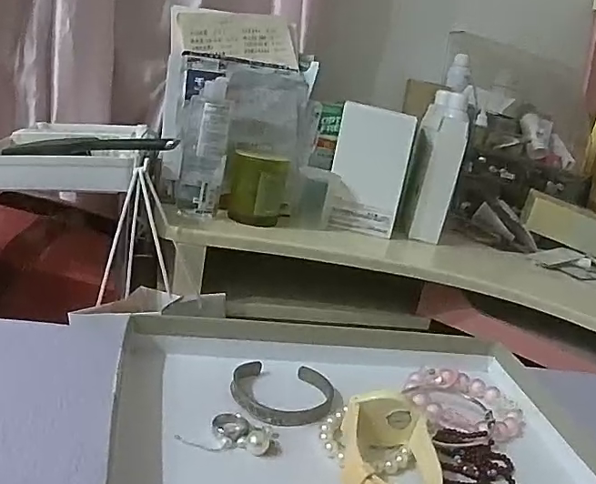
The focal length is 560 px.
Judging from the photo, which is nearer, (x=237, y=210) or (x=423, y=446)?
(x=423, y=446)

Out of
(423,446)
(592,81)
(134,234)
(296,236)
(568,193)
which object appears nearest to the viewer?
(423,446)

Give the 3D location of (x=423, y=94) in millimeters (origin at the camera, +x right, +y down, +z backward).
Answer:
(256, -308, -1104)

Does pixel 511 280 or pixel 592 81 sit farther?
pixel 592 81

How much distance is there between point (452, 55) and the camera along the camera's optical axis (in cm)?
111.8

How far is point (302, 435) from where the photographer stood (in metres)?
0.319

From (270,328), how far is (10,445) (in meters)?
0.200

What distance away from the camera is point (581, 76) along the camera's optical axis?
1179 millimetres

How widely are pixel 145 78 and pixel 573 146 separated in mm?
931

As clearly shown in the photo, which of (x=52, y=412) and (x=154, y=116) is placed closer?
(x=52, y=412)

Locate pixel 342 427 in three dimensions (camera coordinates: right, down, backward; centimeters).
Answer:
(2.8, 11.3, -33.1)

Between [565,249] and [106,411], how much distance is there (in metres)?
0.904

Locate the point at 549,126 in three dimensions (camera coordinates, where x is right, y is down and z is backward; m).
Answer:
(0.538, -0.265, -1.110)

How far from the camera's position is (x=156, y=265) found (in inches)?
28.07

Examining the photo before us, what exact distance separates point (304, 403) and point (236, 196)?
44.3 cm

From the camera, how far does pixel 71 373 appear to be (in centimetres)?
33.7

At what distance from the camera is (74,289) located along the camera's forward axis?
0.657 metres

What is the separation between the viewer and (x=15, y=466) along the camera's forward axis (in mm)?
245

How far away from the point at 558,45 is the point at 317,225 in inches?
32.17

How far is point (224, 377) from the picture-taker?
1.201ft

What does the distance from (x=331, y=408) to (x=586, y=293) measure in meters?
0.636

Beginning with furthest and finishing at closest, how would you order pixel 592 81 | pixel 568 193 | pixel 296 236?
pixel 592 81
pixel 568 193
pixel 296 236

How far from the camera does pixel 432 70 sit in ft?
3.692
